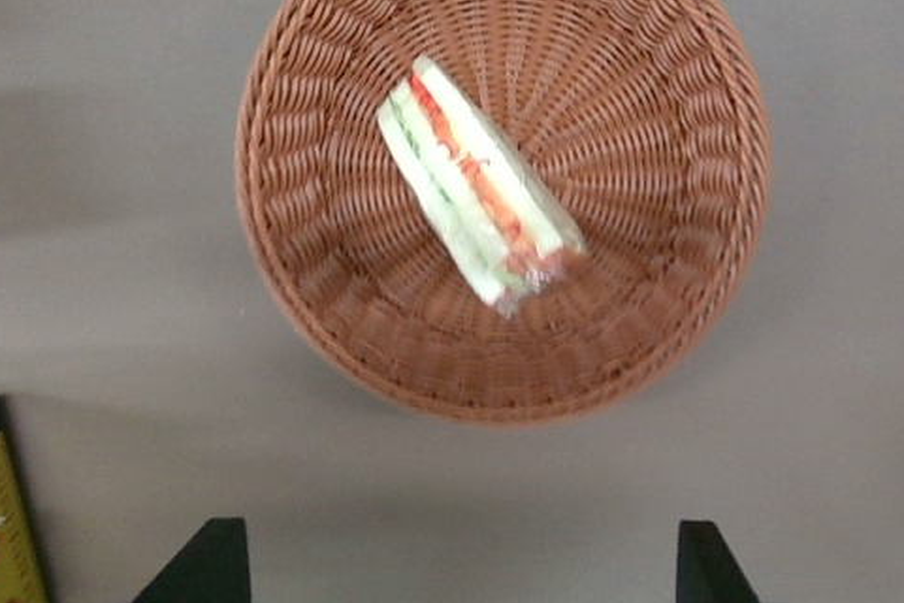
### If your backpack had only a little room left, which would be easier to squeeze in: the plastic-wrapped sandwich or the basket seen at (x=575, y=27)?
the plastic-wrapped sandwich

### If you resized a life-size image of the basket seen at (x=575, y=27) to match the actual dimensions of the plastic-wrapped sandwich, would you be enlarging it?
no

